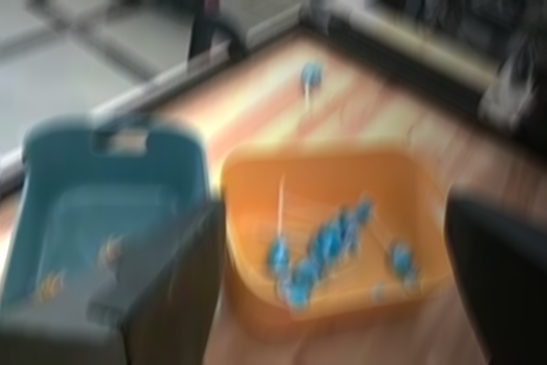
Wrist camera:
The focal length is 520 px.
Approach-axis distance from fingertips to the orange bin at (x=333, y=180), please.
354 millimetres
